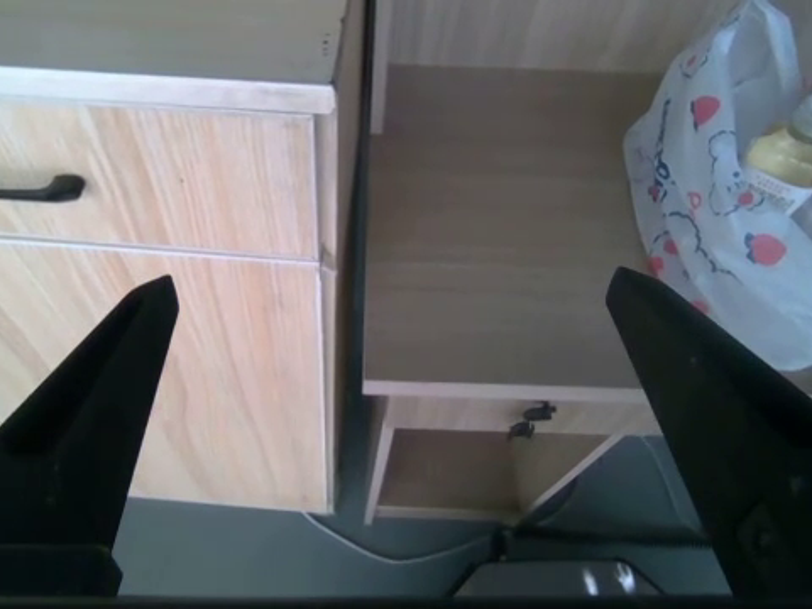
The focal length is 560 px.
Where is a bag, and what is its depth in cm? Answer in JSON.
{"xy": [731, 251], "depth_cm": 46.1}
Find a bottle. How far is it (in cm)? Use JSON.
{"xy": [790, 154], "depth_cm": 45.3}
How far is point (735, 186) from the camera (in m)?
0.451
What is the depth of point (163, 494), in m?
1.019
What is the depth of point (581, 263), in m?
0.567
